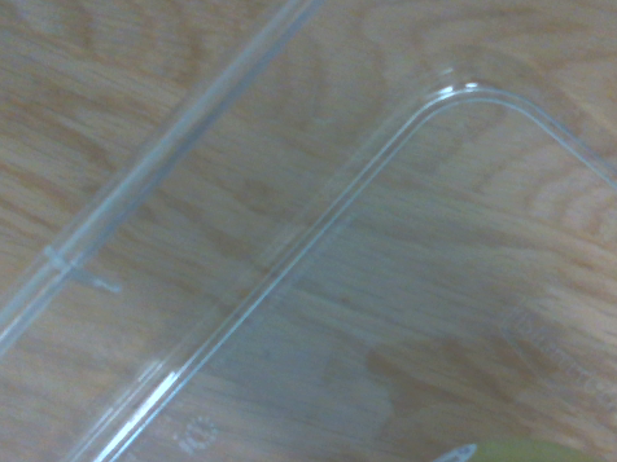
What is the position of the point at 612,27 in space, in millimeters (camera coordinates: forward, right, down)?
(210, 81, -54)

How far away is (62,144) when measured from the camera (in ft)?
0.701

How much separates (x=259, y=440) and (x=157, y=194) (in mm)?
72

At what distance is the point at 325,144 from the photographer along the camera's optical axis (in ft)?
0.700

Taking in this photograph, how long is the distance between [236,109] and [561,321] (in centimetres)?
10.4

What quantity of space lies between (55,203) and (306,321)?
7.4 cm

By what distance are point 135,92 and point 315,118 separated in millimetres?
48

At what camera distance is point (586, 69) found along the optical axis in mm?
210

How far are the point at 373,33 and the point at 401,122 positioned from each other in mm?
25

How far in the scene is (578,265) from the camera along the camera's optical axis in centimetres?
20.9

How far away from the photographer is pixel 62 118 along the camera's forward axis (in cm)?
21.4

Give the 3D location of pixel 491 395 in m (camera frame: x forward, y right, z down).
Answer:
(0.208, 0.049, 0.044)

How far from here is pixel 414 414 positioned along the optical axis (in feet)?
0.687

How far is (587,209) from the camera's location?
209 mm

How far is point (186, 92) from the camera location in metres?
0.212

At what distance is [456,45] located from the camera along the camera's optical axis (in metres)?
0.211

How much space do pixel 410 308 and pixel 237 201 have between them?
0.180 ft

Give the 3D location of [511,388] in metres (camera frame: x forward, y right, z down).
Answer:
(0.208, 0.054, 0.042)
